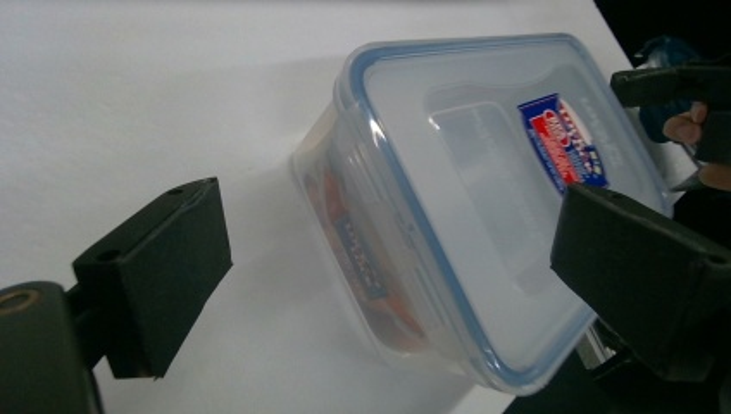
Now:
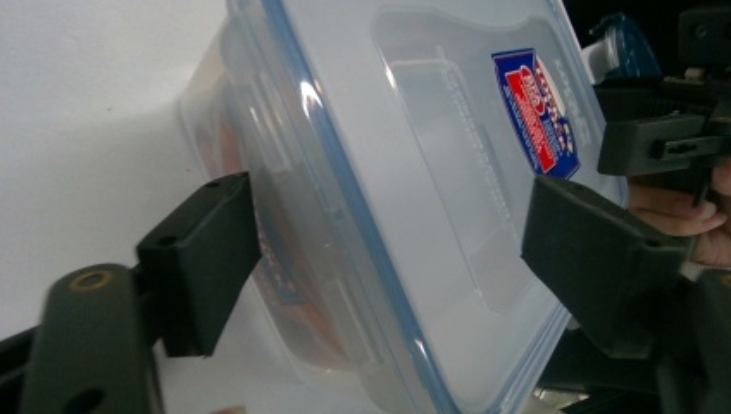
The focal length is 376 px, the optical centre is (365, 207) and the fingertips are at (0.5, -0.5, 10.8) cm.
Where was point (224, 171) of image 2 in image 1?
[327, 206]
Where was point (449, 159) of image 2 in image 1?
[488, 187]
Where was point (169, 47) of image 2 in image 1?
[285, 121]
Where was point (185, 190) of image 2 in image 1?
[295, 223]
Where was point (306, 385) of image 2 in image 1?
[390, 366]
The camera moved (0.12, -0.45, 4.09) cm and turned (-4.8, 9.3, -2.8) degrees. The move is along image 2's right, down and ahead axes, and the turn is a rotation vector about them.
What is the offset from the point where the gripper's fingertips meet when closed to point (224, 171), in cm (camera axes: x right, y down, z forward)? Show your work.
Same point in image 1: (327, 206)
Lens distortion: small
Without the rotation = (327, 206) rotated by (4.8, -9.3, 2.8) degrees = (264, 170)
Parallax in x = 264 - 224 = 40 px
Pixels from centre = 264 - 365 = -101 px
Depth = (focal length * move right - pixels from centre * move ahead) / parallax = (376 * 0.12 - (-101) * 4.09) / 40 = (45.12 - (-413.09)) / 40 = 458.21 / 40 = 11.5 cm
Right of the camera = (x - centre x) * depth / focal length = (224 - 365) * 11.5 / 376 = -4.3 cm
Down from the camera = (y - centre y) * depth / focal length = (171 - 207) * 11.5 / 376 = -1.1 cm
From the fingertips = (right, down, depth) - fingertips = (-4.3, -1.1, 11.5) - (0.5, -0.5, 10.8) = (-4.8, -0.6, 0.7) cm
Would the fingertips close on that exact spot? maybe
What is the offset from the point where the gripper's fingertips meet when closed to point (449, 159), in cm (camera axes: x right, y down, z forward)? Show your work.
Same point in image 1: (488, 187)
Lens distortion: small, but there's too little parallax to triangulate reliably
Depth by eye ≈ 9.3 cm
Right of the camera = (x - centre x) * depth / focal length = (449 - 365) * 9.3 / 376 = 2.1 cm
Down from the camera = (y - centre y) * depth / focal length = (159 - 207) * 9.3 / 376 = -1.2 cm
From the fingertips = (right, down, depth) - fingertips = (2.1, -1.2, 9.3) - (0.5, -0.5, 10.8) = (1.6, -0.7, -1.5) cm
Would the fingertips close on that exact spot? maybe
